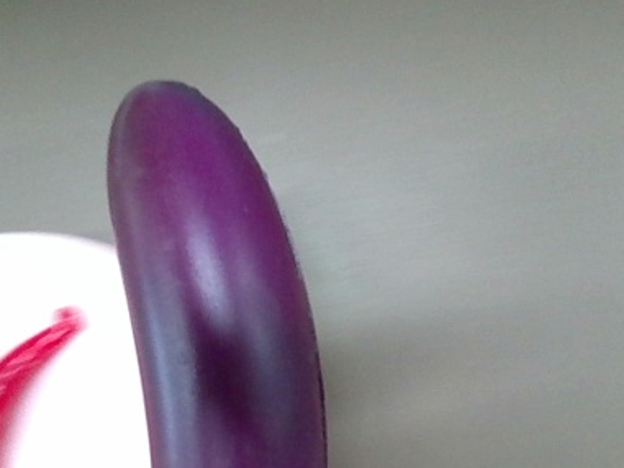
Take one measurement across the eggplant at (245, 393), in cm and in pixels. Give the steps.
Physical size: about 3.7 cm
Endpoints: (146, 403), (322, 386)
Size in the image = sqrt((322 - 146)^2 + (403 - 386)^2) = 177 px
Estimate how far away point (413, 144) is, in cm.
26.7
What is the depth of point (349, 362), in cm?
26.8
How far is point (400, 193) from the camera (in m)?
0.267
